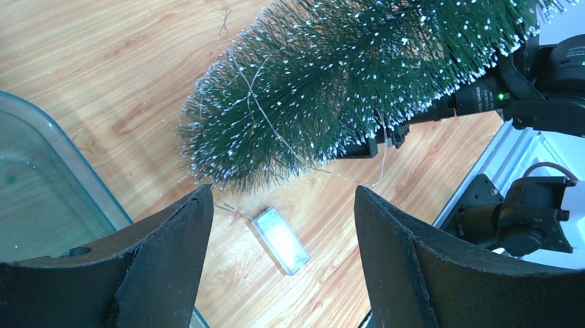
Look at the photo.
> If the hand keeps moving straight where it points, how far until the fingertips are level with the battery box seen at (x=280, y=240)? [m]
0.074 metres
